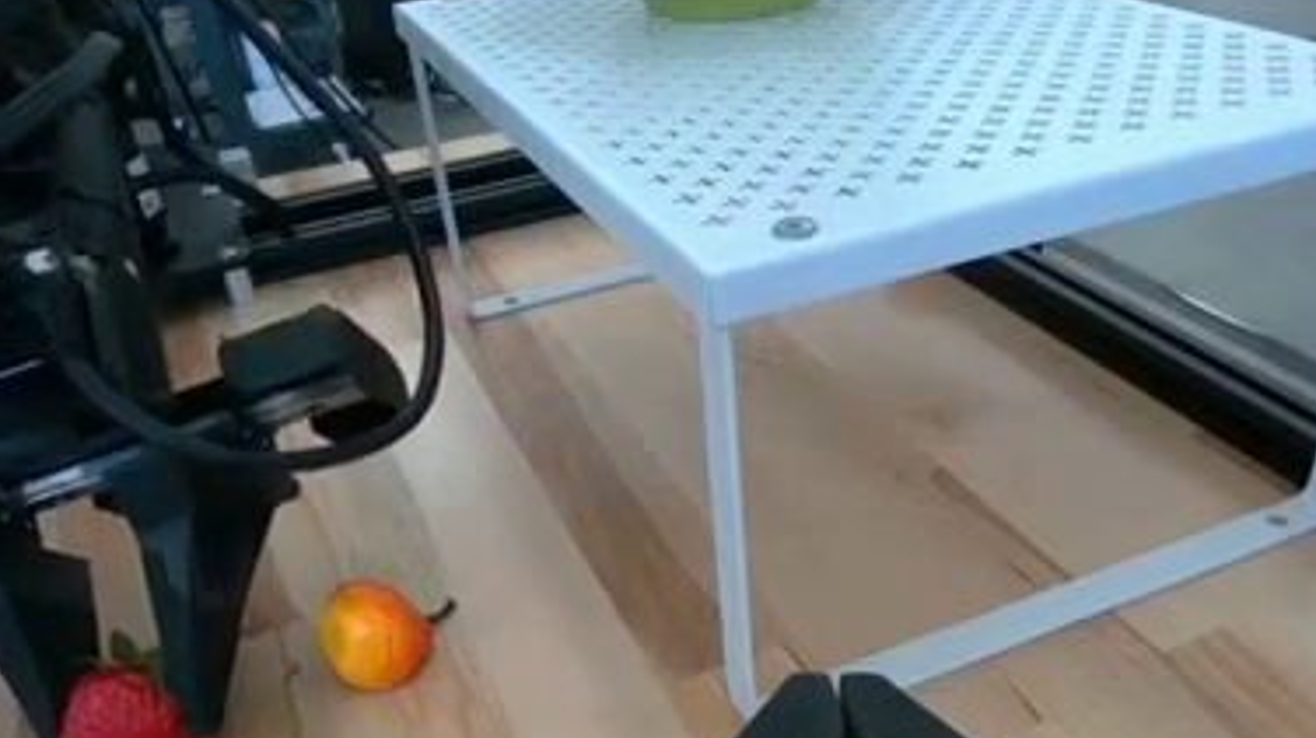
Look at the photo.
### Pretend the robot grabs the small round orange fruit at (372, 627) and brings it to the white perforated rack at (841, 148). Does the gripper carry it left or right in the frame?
right

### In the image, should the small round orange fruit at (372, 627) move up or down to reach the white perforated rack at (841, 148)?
up

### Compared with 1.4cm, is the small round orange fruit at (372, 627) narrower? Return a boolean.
false

